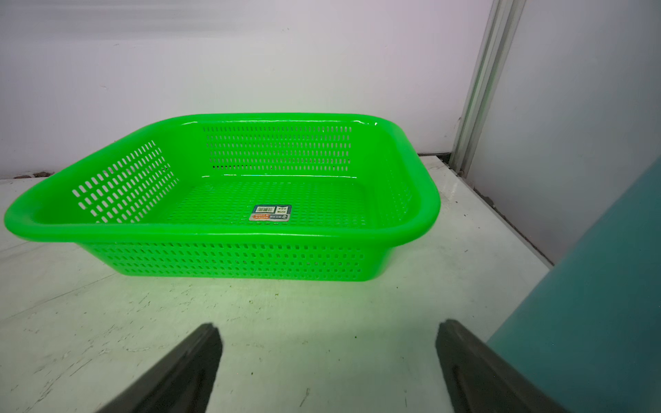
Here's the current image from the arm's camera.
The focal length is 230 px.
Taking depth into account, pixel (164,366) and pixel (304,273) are 0.174 meters apart.
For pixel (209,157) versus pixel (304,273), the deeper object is pixel (209,157).
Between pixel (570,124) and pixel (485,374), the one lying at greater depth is pixel (570,124).
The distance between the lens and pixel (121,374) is 0.185 meters.
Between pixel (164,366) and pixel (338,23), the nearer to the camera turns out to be pixel (164,366).
